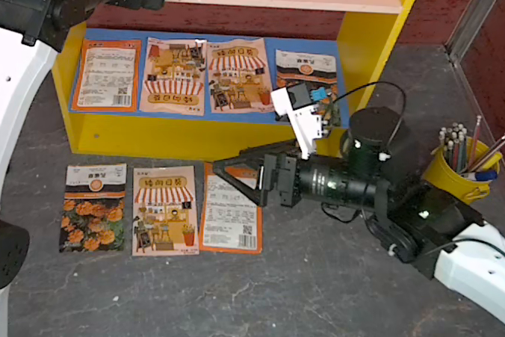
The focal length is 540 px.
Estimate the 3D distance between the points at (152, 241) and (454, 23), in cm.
84.9
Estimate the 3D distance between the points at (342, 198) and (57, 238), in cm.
52.0
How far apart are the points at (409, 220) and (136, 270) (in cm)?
49.2
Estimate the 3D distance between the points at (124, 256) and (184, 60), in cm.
36.6
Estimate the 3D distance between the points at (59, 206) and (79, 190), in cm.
4.6
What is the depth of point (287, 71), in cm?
99.5
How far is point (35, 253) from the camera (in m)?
0.921
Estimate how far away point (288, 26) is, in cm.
123.3
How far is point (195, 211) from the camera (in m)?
0.970
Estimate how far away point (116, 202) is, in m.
0.983
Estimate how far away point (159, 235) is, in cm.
94.0
